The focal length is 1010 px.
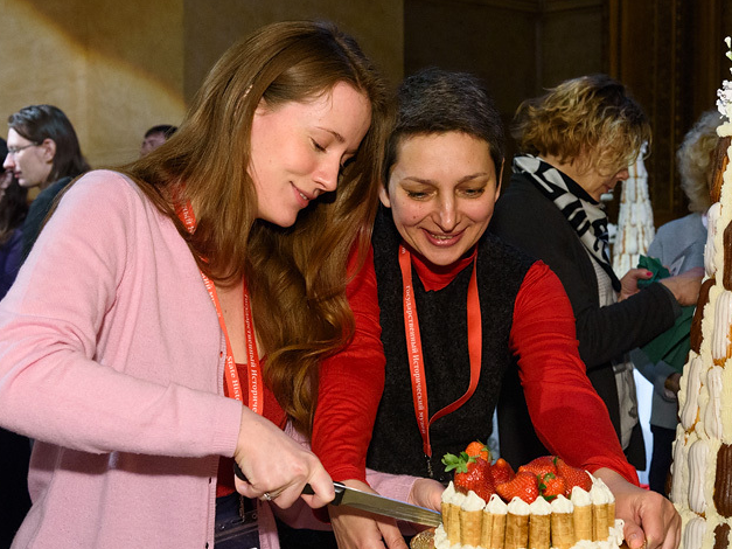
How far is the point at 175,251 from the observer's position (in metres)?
1.40

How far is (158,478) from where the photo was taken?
1.36m

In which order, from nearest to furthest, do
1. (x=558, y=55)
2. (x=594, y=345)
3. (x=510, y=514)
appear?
1. (x=510, y=514)
2. (x=594, y=345)
3. (x=558, y=55)

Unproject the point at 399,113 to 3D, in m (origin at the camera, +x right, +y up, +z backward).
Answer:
(0.06, 0.27, -1.69)

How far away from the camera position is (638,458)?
2760 millimetres

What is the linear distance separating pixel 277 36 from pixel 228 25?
3.76m

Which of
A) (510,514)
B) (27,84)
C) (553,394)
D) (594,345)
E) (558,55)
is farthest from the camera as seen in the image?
(558,55)

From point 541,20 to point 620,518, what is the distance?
657cm

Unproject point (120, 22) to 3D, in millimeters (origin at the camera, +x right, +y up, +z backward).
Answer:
(-1183, 1216, -4933)

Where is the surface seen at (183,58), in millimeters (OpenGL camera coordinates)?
(-877, 1038, -4910)

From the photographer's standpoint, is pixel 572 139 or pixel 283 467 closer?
pixel 283 467

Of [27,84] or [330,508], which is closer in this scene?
[330,508]

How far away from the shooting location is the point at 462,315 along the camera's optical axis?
181 cm

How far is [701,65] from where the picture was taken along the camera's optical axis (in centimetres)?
631

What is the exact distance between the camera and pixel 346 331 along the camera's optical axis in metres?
1.67

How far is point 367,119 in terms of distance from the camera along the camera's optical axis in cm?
153

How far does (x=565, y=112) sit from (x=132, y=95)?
9.38ft

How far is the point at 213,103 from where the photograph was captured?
1.46 meters

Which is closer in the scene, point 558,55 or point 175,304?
point 175,304

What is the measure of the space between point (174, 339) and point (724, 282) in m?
0.98

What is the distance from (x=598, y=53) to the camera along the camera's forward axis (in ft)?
24.0

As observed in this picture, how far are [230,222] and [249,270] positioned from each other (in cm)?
24

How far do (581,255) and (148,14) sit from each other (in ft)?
10.2
